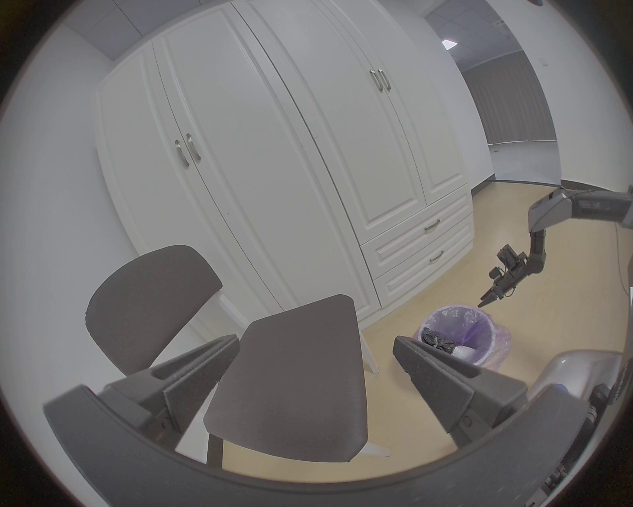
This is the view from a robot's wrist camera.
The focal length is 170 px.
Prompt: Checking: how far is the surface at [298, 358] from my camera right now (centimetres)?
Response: 33.6

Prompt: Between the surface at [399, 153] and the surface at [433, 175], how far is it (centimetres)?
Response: 22.2

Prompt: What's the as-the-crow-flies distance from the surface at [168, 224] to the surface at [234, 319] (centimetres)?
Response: 41.5

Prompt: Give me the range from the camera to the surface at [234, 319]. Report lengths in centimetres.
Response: 54.5

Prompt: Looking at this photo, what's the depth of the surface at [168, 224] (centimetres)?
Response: 49.0

